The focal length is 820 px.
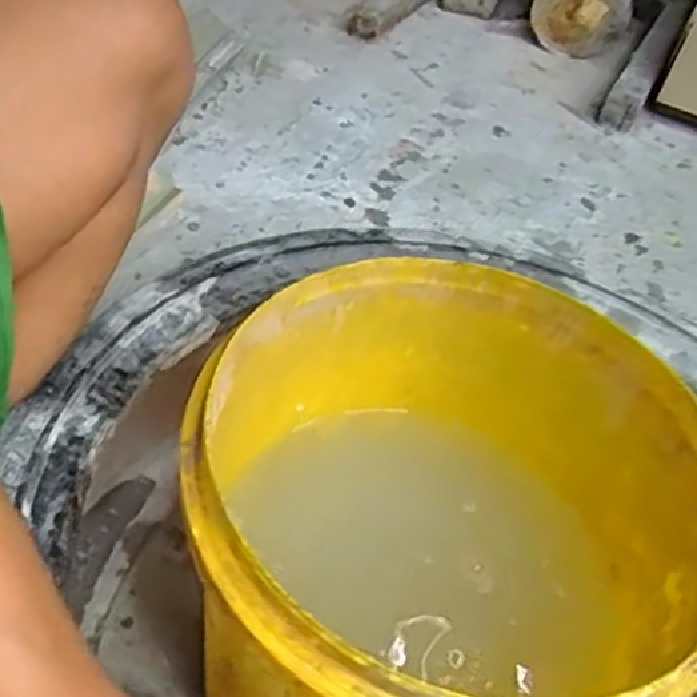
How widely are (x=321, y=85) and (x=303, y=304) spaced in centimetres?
91.5

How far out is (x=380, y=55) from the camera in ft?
4.957

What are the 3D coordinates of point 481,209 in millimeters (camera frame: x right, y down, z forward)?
(182, -193, 1140)

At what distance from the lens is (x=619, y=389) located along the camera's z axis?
1.742ft

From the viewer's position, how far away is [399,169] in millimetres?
1195

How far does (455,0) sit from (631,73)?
1.453ft

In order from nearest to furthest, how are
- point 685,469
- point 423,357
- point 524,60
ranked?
point 685,469 → point 423,357 → point 524,60

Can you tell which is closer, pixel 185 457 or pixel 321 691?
pixel 321 691

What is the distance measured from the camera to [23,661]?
0.921 feet

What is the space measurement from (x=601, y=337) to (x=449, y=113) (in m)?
0.908

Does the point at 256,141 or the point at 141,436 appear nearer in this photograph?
the point at 141,436

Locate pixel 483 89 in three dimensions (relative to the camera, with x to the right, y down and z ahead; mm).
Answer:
(237, -459, 1443)

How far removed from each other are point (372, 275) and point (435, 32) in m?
1.222

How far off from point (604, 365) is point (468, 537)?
0.501ft

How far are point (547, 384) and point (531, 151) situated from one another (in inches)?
32.35

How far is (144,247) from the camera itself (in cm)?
98.4

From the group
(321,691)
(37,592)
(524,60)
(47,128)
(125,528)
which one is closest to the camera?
(37,592)

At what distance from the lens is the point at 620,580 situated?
21.74 inches

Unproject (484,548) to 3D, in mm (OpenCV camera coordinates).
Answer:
(91, 135, 588)

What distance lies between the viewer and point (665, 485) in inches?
20.32

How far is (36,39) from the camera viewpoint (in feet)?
1.287

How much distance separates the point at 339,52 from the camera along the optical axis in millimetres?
1468

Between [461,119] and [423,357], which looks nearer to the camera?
[423,357]
